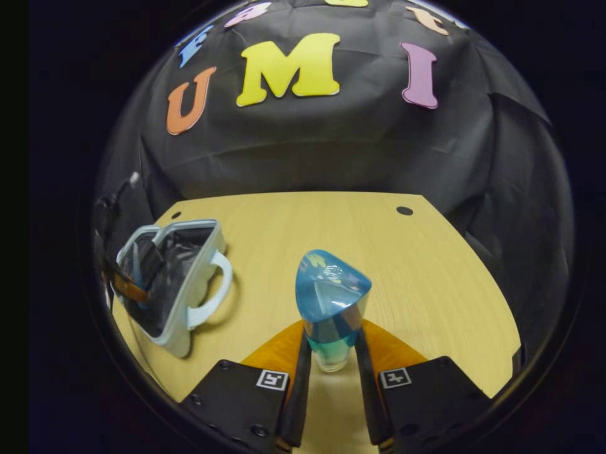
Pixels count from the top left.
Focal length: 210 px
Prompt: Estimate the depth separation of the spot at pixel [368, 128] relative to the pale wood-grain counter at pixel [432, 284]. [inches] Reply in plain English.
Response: Something like 9.6 inches.

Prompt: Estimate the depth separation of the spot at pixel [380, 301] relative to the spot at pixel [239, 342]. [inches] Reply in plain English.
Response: Something like 2.1 inches.

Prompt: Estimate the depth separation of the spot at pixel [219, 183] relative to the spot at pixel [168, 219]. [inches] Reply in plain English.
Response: Something like 5.0 inches.

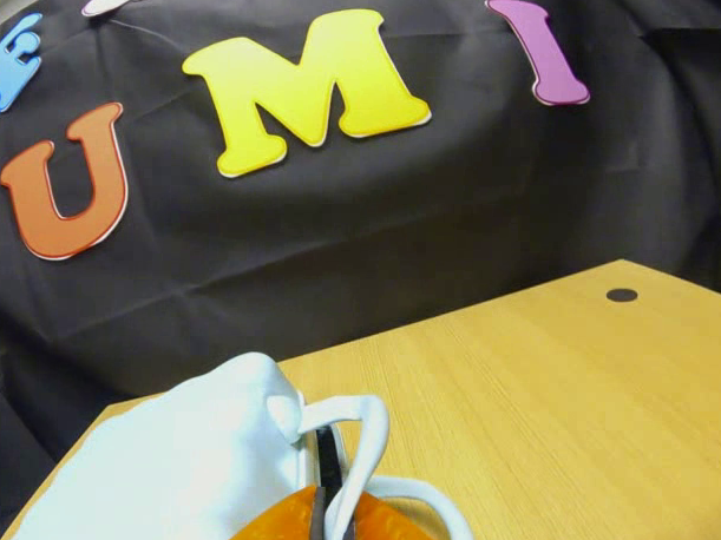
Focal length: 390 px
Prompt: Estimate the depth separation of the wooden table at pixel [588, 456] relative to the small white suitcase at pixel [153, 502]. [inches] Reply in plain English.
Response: Something like 4.3 inches.

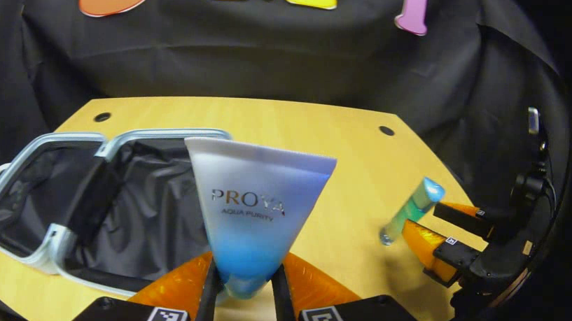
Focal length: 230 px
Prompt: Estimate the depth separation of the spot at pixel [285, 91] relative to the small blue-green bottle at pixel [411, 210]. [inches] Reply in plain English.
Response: Something like 15.0 inches.

